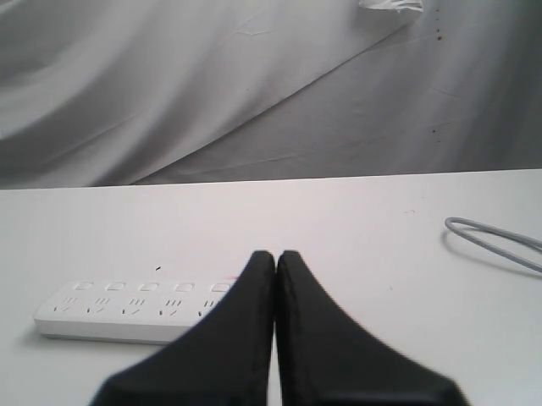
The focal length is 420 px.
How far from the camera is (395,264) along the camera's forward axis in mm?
473

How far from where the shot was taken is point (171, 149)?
4.586 ft

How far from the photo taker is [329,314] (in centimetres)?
8.2

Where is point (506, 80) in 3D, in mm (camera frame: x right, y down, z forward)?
(597, -265, 1067)

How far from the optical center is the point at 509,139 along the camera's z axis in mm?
1124

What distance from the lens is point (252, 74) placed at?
1219mm

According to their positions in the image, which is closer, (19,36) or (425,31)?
(425,31)

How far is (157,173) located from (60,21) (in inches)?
21.32

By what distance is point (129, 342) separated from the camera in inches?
16.38

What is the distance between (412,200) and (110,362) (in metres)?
0.436

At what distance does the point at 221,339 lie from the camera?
2.75 inches

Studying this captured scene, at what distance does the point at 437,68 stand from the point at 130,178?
3.412 feet

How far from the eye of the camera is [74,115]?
1.385 m

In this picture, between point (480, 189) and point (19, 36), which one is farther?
point (19, 36)

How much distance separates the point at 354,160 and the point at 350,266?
0.821 m

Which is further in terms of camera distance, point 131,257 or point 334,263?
point 131,257

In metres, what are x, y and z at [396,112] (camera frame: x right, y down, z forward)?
(0.356, -0.206, 1.179)
